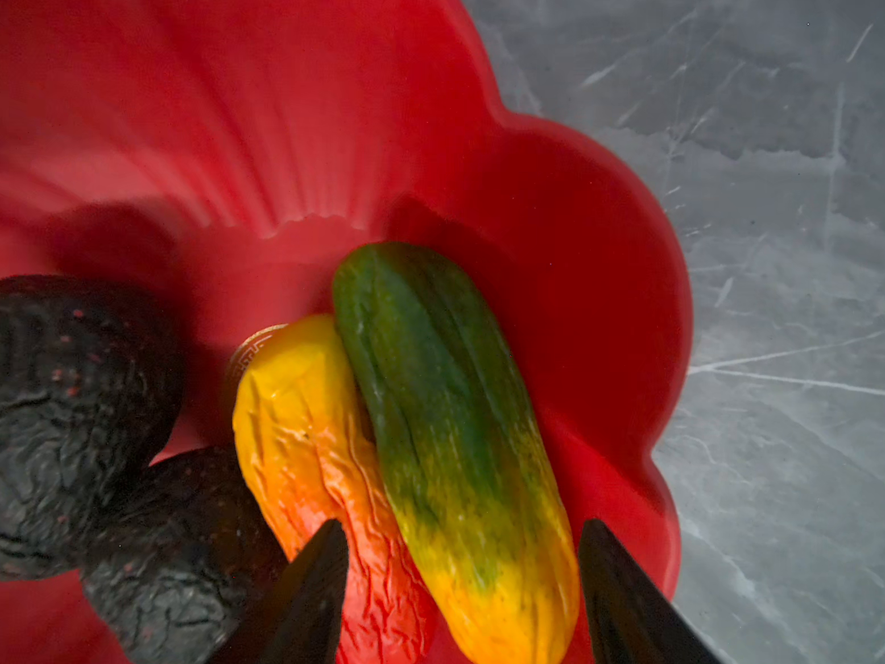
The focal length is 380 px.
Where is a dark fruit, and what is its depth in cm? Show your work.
Location: (59, 358)
Endpoints: (59, 276), (59, 572)
Span in pixels = 572 - 276 = 296 px
Real span ≈ 8.2 cm
Depth = focal length · real span / span in pixels = 380 · 8.2 / 296 = 10.5 cm
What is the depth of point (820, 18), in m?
0.124
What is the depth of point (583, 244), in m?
0.099
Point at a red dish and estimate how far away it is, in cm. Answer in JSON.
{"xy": [181, 142], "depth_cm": 11.1}
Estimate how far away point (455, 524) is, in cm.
9.6
